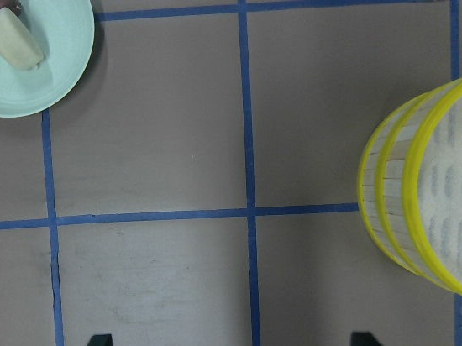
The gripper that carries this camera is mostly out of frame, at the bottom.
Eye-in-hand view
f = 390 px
> Move the jaws to point at the cream bun located at (14, 43): how far each way, in centimetres?
Shift 21.2 cm left and 20.2 cm up.
> Along the approach axis only, how far from the fingertips to the cream bun located at (14, 43), in centimetres?
About 28.2 cm.
